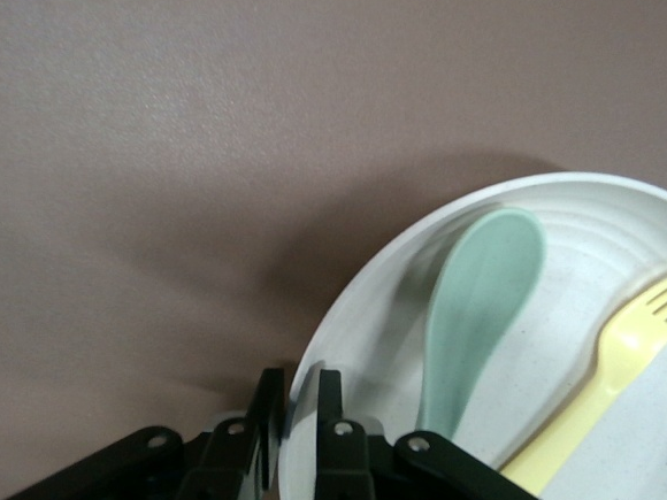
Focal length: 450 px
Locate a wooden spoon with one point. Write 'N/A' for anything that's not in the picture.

N/A

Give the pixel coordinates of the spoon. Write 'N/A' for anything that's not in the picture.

(x=476, y=309)

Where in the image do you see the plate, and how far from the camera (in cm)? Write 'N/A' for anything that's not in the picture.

(x=585, y=235), 16.0 cm

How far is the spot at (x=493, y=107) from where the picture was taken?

approximately 16.8 cm

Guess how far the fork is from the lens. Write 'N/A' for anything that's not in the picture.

approximately 17.1 cm

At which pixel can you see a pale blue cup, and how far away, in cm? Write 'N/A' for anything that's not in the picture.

N/A

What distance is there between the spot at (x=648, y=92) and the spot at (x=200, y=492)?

approximately 20.8 cm

